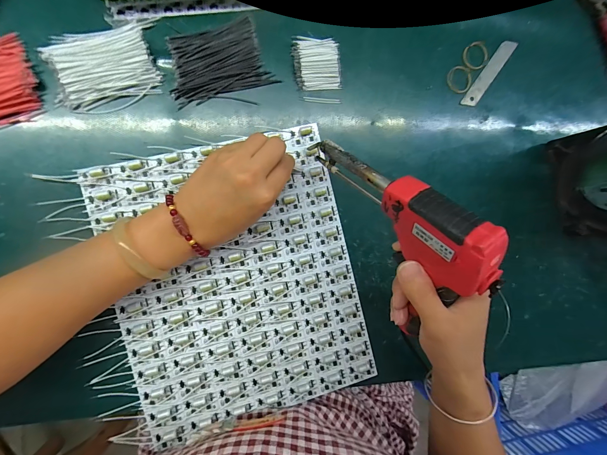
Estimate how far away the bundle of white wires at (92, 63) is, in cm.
28.1
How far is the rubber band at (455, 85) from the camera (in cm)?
34.5
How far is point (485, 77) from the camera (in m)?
0.347
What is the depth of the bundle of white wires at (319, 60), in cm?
31.3
